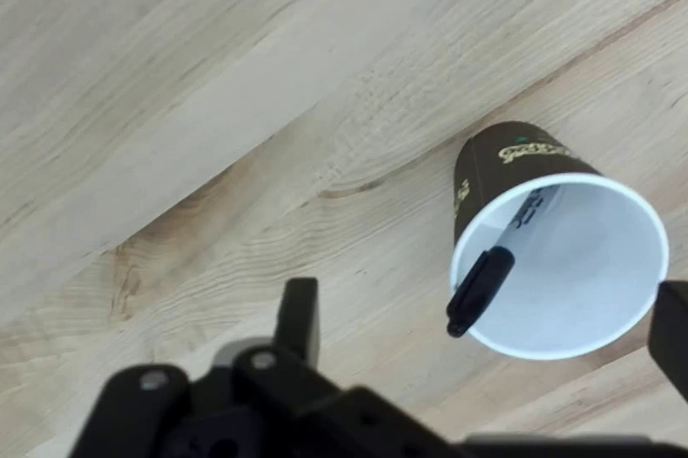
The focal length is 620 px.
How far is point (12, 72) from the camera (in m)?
0.32
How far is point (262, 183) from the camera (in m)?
0.35
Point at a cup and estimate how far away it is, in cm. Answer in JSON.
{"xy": [502, 154], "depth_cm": 28.4}
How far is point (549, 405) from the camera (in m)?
0.43
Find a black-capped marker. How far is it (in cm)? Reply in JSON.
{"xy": [481, 290], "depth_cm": 25.6}
